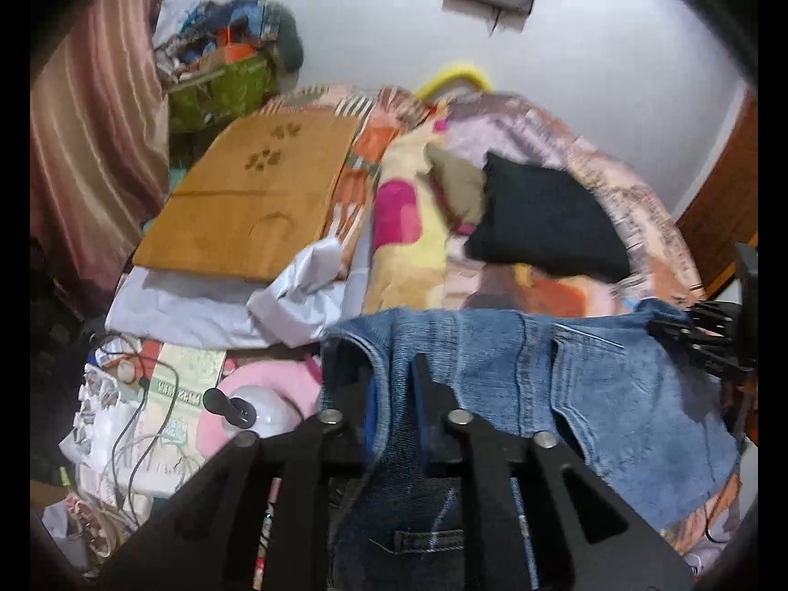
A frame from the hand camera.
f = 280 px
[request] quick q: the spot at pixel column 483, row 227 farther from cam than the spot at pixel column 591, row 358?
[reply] Yes
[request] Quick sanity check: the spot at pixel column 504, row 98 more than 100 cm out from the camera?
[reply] No
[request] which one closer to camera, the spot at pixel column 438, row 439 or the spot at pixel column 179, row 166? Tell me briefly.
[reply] The spot at pixel column 438, row 439, I think.
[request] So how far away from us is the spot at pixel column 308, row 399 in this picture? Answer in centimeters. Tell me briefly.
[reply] Somewhere near 29.7 cm.
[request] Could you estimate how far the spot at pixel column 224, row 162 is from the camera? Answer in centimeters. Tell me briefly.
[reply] Estimated at 44.4 cm.
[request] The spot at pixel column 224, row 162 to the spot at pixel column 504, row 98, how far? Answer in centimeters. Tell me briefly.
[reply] I get 73.1 cm.
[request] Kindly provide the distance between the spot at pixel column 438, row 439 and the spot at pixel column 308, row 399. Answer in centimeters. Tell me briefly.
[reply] Approximately 26.7 cm.
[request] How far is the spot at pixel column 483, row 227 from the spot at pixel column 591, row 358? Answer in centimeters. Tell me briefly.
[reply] It comes to 20.1 cm.
